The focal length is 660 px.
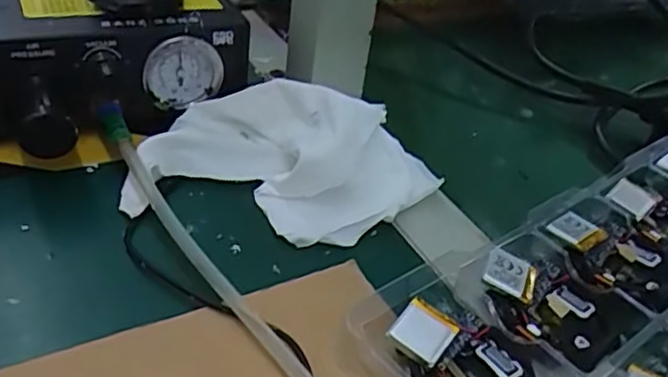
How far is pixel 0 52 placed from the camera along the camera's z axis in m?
0.32

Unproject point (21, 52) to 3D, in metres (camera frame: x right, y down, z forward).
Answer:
(-0.153, -0.066, 0.322)

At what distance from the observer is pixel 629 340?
0.27 meters

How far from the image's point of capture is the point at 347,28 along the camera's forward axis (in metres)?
0.39

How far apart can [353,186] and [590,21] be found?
1.391 ft

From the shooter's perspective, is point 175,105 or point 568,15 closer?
point 175,105

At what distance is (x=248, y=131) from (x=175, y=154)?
0.158 feet

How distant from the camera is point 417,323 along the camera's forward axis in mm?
256

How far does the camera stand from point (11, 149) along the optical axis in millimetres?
331

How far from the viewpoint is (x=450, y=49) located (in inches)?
24.49

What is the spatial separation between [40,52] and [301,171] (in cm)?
14.2

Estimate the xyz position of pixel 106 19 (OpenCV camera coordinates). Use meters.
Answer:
(-0.122, -0.090, 0.351)

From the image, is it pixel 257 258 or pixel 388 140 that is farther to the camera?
pixel 388 140

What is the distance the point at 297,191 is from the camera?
33.6cm

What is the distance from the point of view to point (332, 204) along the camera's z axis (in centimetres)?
33.4

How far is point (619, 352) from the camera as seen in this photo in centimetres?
26.7

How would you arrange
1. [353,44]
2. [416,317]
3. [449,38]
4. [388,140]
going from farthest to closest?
[449,38]
[353,44]
[388,140]
[416,317]

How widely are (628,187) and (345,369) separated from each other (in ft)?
0.68

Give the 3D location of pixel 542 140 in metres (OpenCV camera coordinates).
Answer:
(0.212, -0.048, 0.670)

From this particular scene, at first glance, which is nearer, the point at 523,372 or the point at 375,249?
the point at 523,372

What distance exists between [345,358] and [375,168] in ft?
0.40

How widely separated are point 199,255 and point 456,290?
0.12 metres

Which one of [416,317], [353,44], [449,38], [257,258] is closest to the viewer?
[416,317]
